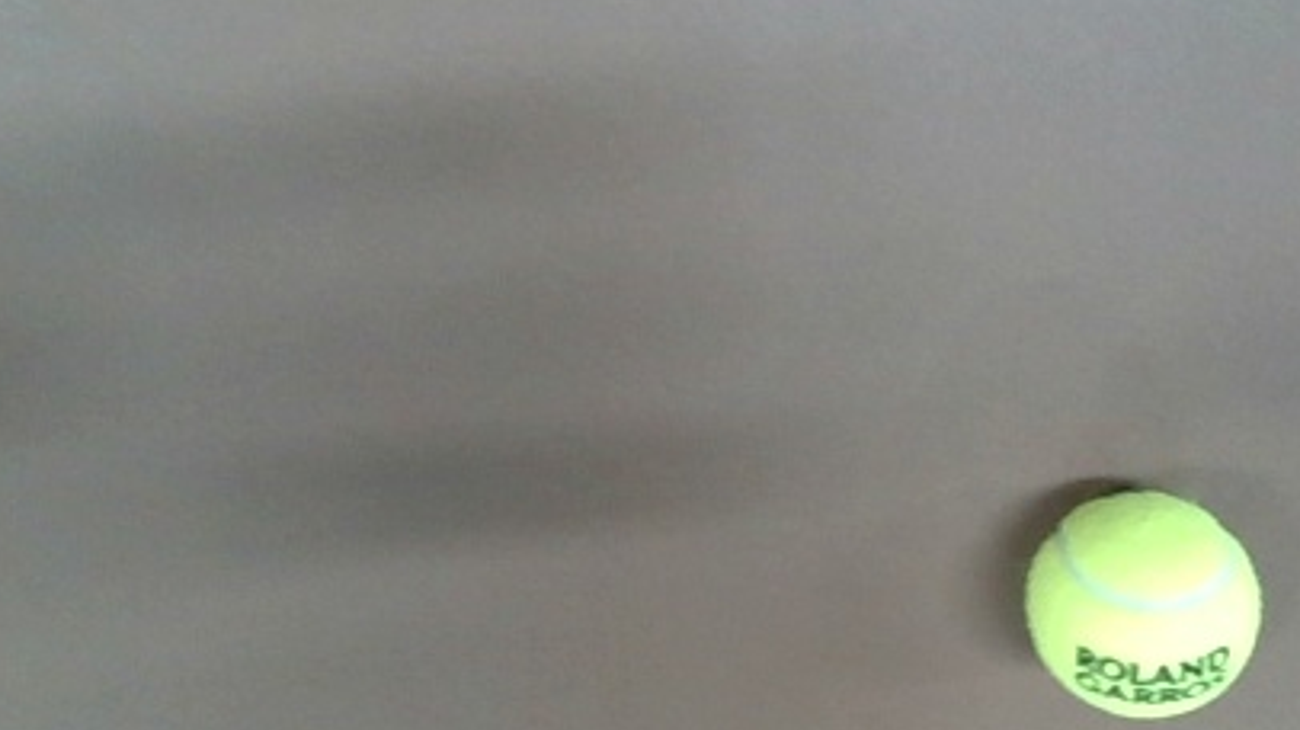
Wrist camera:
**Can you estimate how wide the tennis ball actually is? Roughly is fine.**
7 centimeters

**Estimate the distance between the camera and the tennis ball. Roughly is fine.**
37 centimeters

